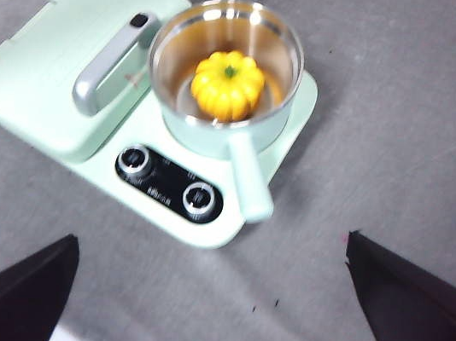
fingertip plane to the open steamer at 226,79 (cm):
31
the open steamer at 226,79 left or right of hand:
right
